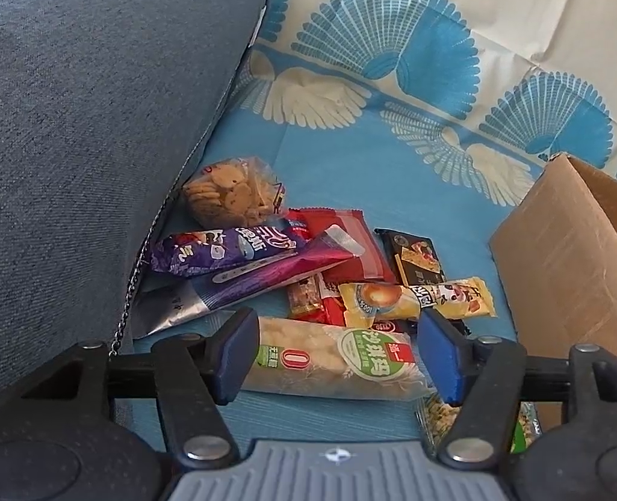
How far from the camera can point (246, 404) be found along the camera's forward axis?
237 millimetres

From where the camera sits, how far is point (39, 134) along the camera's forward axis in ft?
0.38

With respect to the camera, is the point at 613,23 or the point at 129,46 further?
the point at 613,23

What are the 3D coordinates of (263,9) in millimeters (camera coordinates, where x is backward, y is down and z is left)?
(-473, -282, 57)

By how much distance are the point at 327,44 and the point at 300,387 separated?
0.45m

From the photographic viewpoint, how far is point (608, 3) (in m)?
0.50

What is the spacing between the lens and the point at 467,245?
43.1 centimetres

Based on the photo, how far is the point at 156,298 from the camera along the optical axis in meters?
0.26

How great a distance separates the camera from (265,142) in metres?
0.45

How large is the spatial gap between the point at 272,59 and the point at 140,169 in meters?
0.43

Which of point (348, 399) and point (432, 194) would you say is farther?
point (432, 194)

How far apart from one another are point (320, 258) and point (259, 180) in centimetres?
7.4

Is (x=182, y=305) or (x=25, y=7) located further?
(x=182, y=305)

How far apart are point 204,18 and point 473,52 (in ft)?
1.41

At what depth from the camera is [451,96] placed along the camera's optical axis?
0.58 m

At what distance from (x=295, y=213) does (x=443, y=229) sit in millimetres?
166

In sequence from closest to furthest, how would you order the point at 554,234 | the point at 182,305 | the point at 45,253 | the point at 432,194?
the point at 45,253 → the point at 182,305 → the point at 554,234 → the point at 432,194

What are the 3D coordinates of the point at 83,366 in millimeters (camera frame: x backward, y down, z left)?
(-85, 26, 48)

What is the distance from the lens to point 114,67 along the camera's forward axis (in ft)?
0.53

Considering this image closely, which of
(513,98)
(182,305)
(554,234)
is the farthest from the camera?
(513,98)

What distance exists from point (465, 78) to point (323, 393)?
0.50m

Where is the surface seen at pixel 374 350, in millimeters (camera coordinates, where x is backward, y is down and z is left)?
(-251, 58, -37)

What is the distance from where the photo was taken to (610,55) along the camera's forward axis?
54.4 cm
